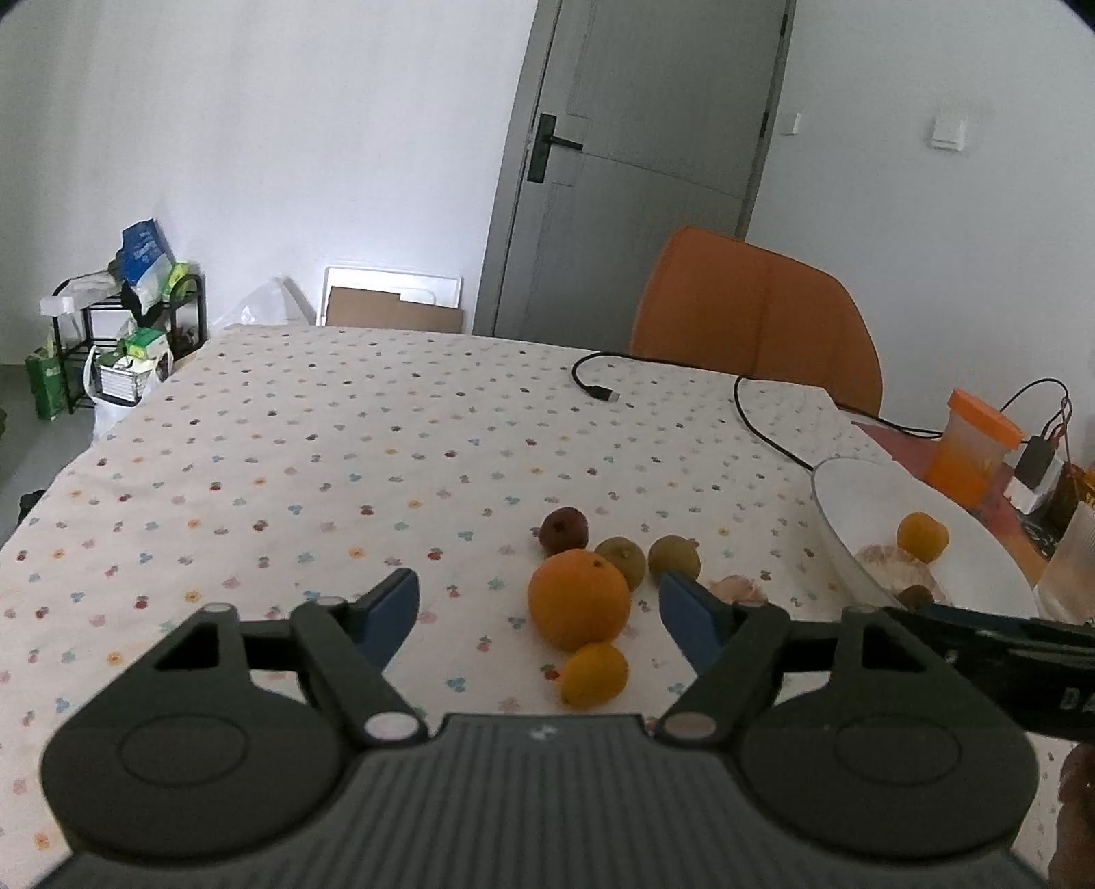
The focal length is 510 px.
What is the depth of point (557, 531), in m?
0.245
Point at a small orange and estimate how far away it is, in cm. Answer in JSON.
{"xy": [922, 535], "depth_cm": 27.9}
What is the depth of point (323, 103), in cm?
119.7
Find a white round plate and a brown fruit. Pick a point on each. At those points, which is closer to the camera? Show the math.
White round plate: at (861, 498), depth: about 32.6 cm
Brown fruit: at (564, 529), depth: about 24.4 cm
Compare the depths: 24.4 < 32.6
Closer: brown fruit
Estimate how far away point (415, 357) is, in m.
0.433
